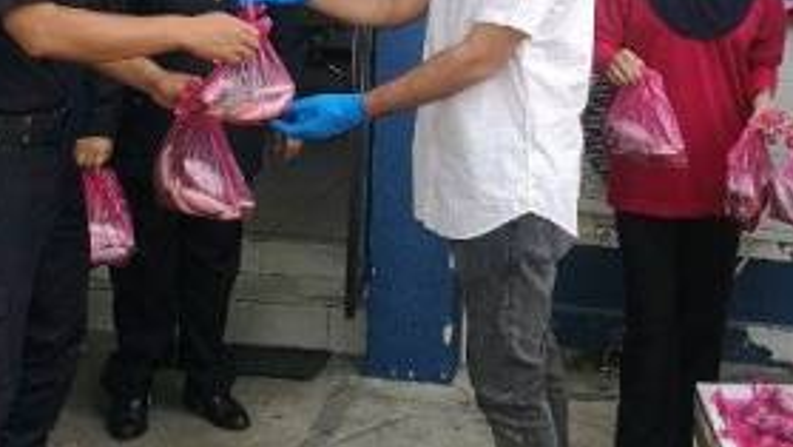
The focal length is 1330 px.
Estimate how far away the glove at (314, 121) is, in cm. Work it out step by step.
Opposite edges: (272, 124), (367, 111)
Actual span: about 17.5 cm
Apparent span = sqrt((367 - 272)^2 + (124 - 111)^2) = 96 px
Distance from the camera = focal length * actual span / apparent span = 1330 * 17.5 / 96 = 242.4 cm
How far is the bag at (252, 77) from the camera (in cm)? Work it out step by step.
Opposite edges: (249, 7), (249, 124)
Actual span: about 22.4 cm
Apparent span = 124 - 7 = 117 px
Distance from the camera = focal length * actual span / apparent span = 1330 * 22.4 / 117 = 254.6 cm
